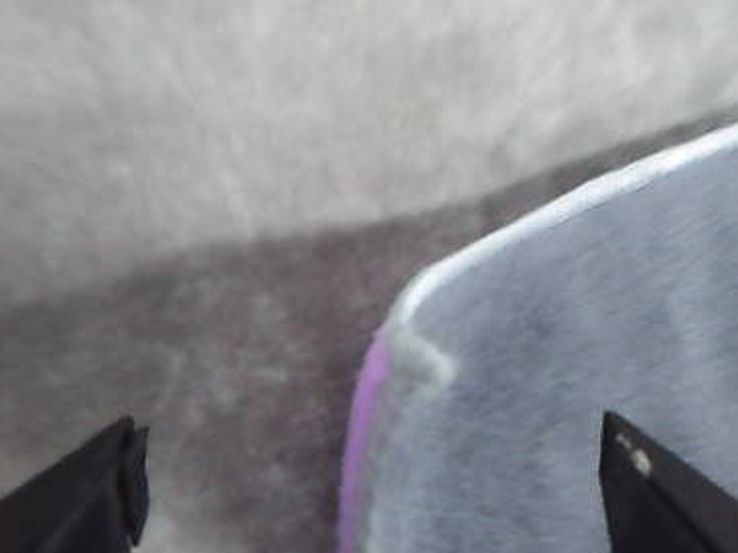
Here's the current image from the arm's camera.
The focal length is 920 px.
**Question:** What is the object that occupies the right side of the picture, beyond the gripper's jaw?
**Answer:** It is a piece of blue-grey cloth with a pale edge.

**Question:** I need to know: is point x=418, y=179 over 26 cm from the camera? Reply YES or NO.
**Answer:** NO.

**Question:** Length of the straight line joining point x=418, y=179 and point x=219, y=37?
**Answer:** 5 cm.

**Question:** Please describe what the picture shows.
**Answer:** The picture shows a close view of a blue-grey cloth, with a white edge and a purple strip along its left side, lying on a soft-looking grey and brownish surface between two dark gripper jaws.

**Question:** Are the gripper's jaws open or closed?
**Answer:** The gripper's jaws are open.

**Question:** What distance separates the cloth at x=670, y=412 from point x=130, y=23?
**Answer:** 15 cm.

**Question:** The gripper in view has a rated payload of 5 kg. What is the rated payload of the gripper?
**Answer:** 5 kg

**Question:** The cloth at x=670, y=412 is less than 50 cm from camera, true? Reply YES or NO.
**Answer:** YES.

